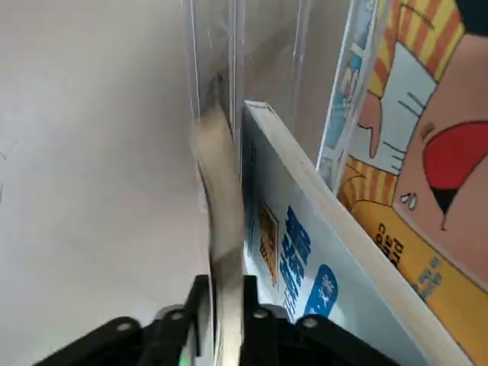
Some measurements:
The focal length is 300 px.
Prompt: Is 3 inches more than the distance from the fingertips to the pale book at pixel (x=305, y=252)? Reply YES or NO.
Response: YES

